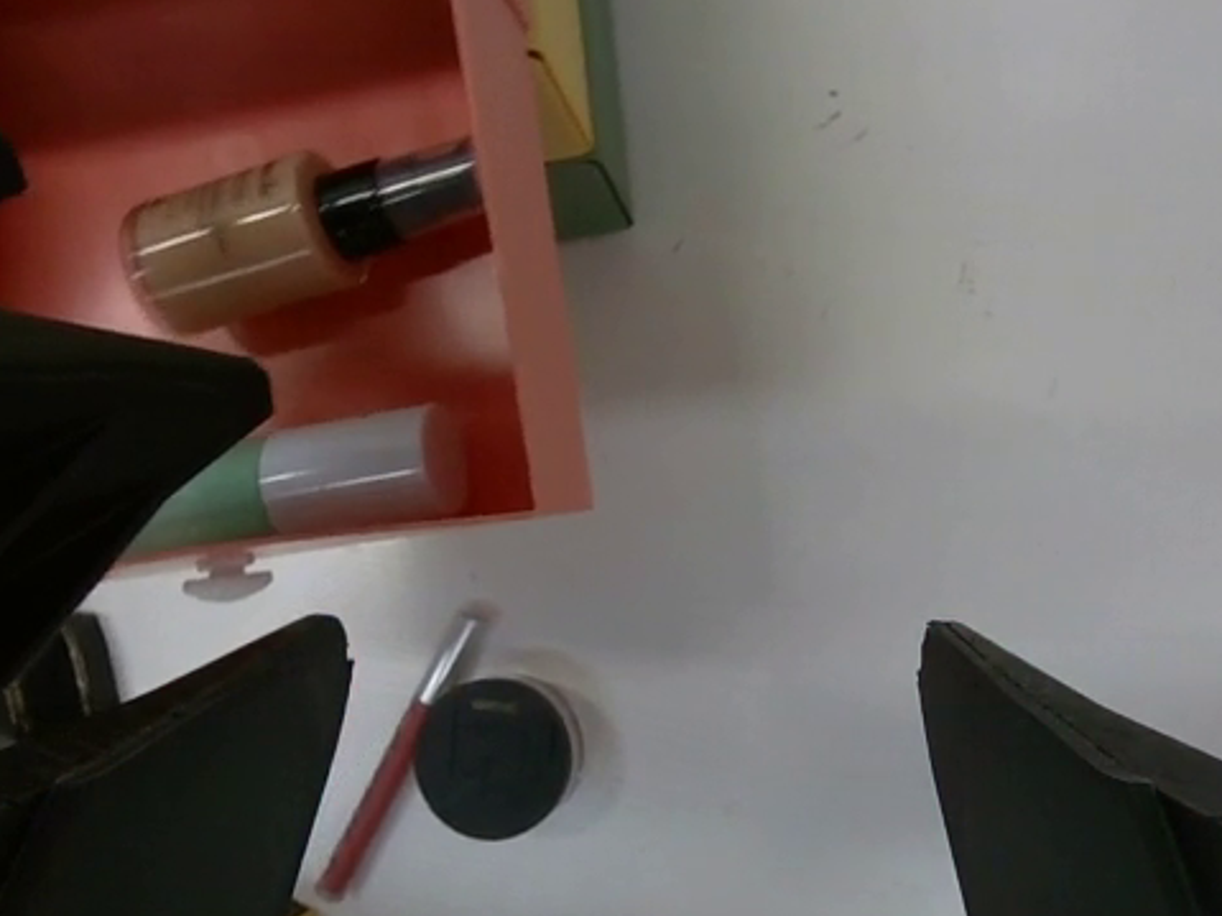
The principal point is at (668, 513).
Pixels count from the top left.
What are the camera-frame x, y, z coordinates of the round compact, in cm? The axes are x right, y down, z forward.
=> (-6.4, 9.1, 38.5)
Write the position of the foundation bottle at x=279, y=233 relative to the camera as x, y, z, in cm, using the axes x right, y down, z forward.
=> (-9.7, -7.0, 24.8)
